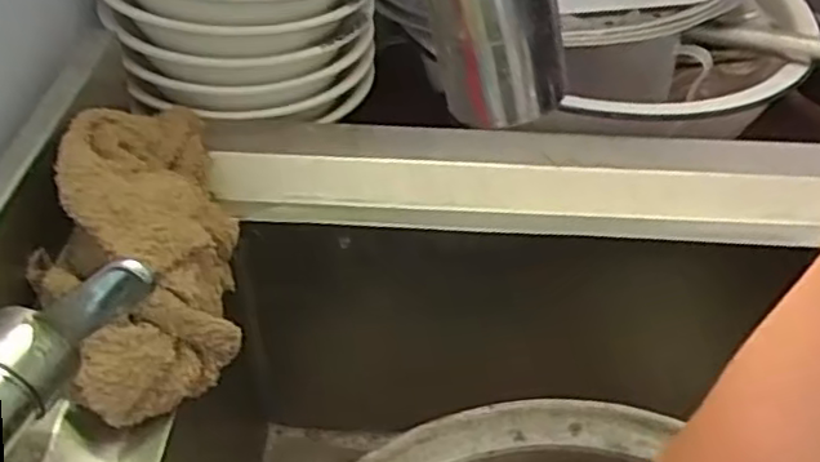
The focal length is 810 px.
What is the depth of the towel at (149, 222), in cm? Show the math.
Edges: (125, 110), (125, 427)
True span ≈ 16.9 cm
Apparent span = 427 - 110 = 317 px
Distance from the camera = focal length · true span / apparent span = 810 · 16.9 / 317 = 43.2 cm
